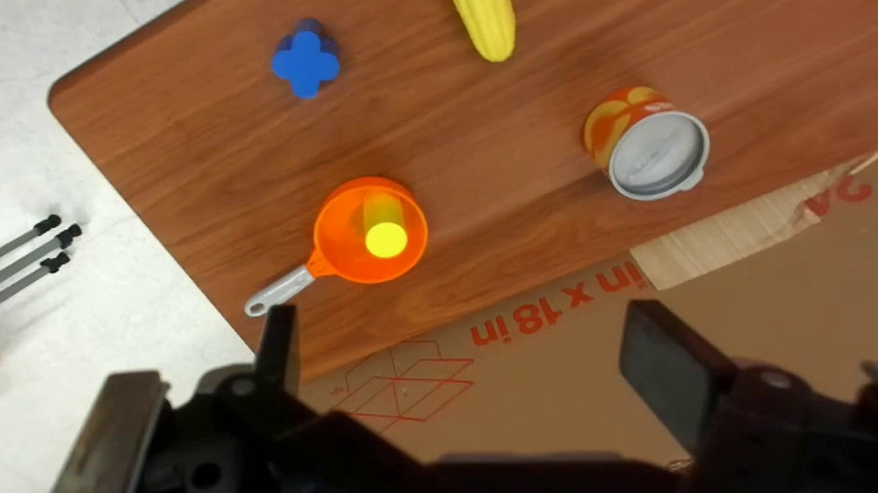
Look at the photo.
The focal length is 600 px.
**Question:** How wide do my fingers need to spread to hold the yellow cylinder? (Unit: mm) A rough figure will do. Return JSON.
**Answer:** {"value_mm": 30}

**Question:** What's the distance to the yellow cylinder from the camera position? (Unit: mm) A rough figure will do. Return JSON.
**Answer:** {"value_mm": 456}

